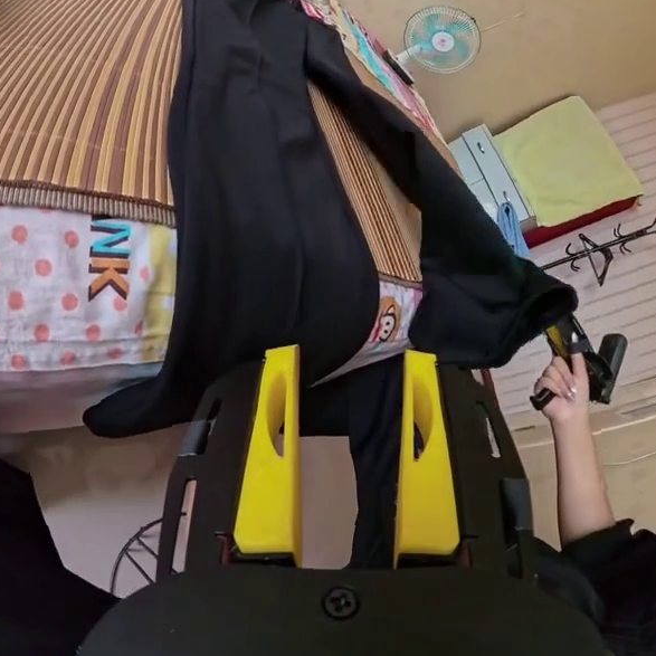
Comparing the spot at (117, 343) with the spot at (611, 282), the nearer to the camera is the spot at (117, 343).
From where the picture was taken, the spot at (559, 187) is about 194.4 cm away.
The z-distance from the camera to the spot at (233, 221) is 23.7 cm.
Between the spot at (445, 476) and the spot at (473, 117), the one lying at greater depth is the spot at (473, 117).
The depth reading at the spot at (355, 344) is 36.6 cm.
